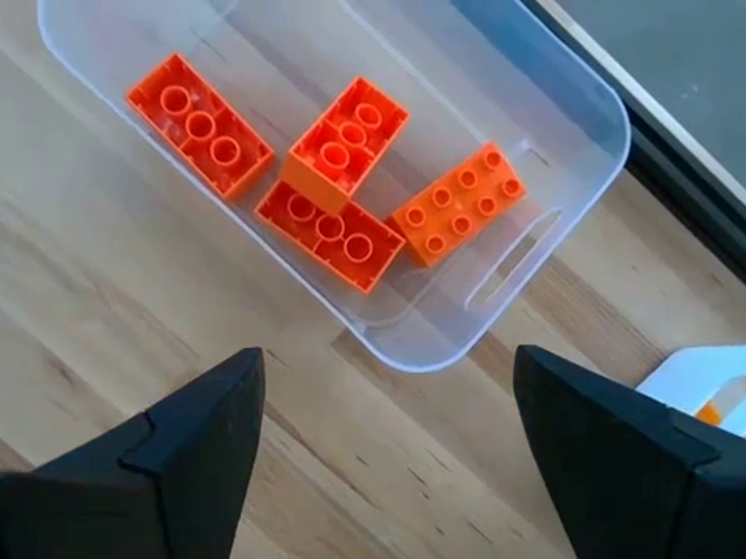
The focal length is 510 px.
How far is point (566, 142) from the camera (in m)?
0.283
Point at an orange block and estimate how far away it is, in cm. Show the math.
Location: (215, 140)
Edges: (149, 75), (254, 180)
Size in the image = √((254 − 149)² + (180 − 75)²) = 148 px
True size ≈ 6.9 cm
Distance from the camera = focal length × true size / size in the image = 510 × 6.9 / 148 = 23.8 cm
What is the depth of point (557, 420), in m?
0.087
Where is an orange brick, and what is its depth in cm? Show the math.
Location: (467, 199)
Edges: (407, 242), (511, 168)
Size in the image = √((511 − 407)² + (242 − 168)²) = 128 px
True size ≈ 6.6 cm
Distance from the camera = focal length × true size / size in the image = 510 × 6.6 / 128 = 26.3 cm
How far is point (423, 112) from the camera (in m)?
0.274
